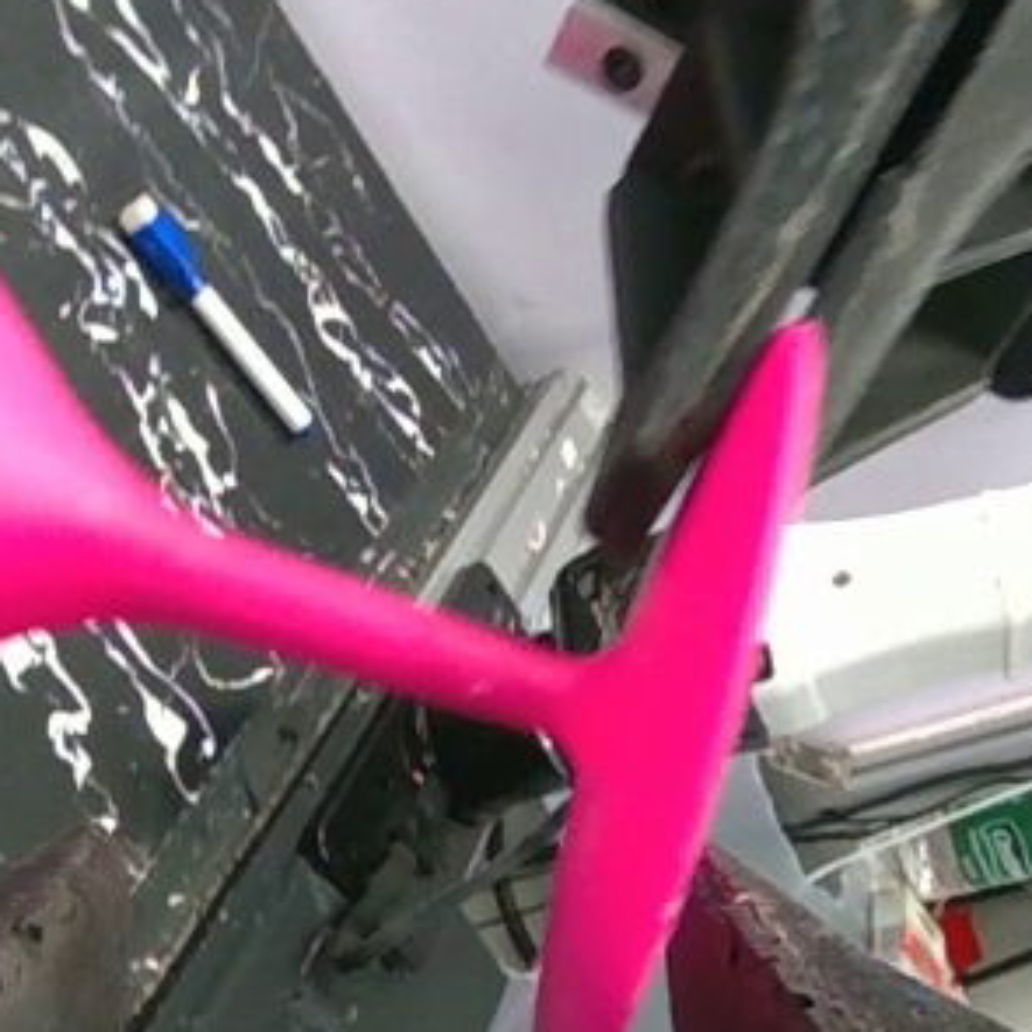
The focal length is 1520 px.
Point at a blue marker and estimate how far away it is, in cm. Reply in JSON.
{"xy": [159, 232], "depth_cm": 56.2}
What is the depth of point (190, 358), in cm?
57.4
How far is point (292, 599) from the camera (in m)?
0.139
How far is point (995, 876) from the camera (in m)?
0.931
